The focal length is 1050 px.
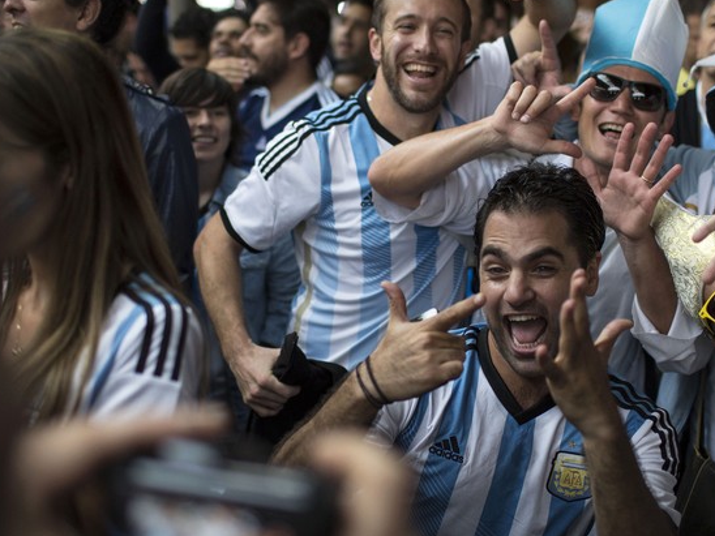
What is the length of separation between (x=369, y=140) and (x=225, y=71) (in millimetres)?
2397

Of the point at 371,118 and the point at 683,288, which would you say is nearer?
the point at 683,288

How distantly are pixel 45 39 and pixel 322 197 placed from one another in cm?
149

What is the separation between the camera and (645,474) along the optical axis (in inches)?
83.7

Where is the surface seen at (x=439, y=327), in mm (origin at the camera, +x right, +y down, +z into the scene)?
(158, 116, 2024)

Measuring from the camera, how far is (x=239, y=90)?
5.21 meters

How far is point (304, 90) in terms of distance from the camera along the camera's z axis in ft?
15.4

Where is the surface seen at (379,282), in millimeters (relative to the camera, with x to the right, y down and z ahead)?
(62, 41, 3010)

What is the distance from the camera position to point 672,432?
87.9 inches

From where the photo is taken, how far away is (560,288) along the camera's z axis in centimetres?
227

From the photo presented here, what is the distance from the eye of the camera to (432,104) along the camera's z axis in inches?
120

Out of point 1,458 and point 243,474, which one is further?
point 243,474

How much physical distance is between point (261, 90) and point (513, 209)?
2.96 metres

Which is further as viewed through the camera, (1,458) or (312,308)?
(312,308)

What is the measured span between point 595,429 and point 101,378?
0.84 m

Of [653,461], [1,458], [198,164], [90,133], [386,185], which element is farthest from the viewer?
[198,164]

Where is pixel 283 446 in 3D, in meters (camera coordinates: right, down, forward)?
(-0.16, 0.38, 2.24)

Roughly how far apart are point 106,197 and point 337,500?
3.32ft

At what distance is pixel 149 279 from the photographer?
5.51 ft

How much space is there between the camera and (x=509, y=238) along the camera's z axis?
230cm

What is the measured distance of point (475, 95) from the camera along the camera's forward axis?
10.8ft

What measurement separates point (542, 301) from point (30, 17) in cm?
200

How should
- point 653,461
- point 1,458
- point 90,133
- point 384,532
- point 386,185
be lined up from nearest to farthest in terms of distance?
point 1,458 → point 384,532 → point 90,133 → point 653,461 → point 386,185
